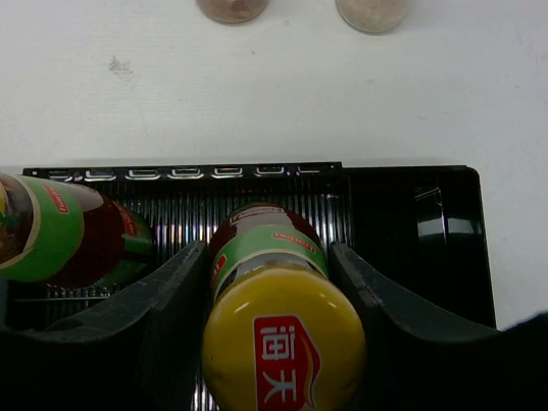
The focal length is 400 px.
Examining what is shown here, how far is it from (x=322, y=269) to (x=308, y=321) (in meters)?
0.032

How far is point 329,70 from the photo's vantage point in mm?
327

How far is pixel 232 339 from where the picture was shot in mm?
80

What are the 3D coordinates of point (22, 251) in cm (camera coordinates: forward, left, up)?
(13.3, 8.4, -1.5)

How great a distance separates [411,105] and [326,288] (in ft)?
0.925

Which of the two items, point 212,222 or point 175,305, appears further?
point 212,222

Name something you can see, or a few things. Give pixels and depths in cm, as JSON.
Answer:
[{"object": "sauce bottle", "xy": [282, 350], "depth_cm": 8.0}, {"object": "tray", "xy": [425, 217], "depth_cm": 30.7}]

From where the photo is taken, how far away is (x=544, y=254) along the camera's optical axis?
0.318 meters

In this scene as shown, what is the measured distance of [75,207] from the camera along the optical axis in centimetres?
16.3

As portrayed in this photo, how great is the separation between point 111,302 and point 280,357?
0.130 ft

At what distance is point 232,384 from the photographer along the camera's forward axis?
0.264 ft

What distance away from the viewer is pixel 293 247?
10.8cm

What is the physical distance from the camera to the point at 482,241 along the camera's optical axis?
26.3cm

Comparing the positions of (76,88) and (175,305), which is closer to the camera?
(175,305)

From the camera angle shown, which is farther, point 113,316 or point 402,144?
point 402,144

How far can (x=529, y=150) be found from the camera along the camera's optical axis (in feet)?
1.086

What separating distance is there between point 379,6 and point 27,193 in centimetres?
27.8

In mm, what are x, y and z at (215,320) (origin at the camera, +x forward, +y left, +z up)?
(83, 12, -24)
